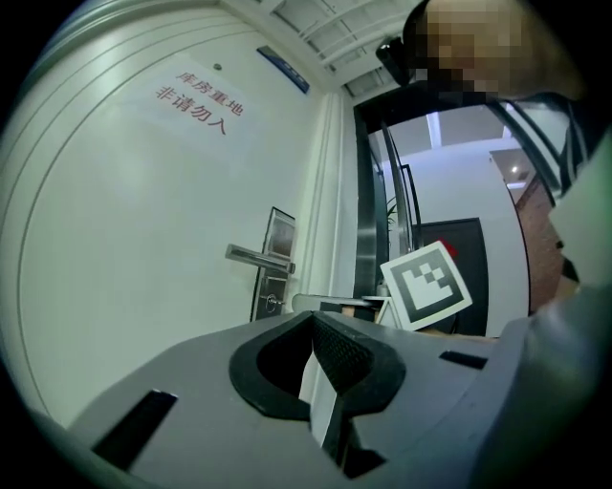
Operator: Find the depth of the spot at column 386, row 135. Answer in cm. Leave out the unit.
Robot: 67.0
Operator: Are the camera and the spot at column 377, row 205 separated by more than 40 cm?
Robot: yes
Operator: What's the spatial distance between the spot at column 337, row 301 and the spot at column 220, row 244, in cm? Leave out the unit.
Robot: 20.8
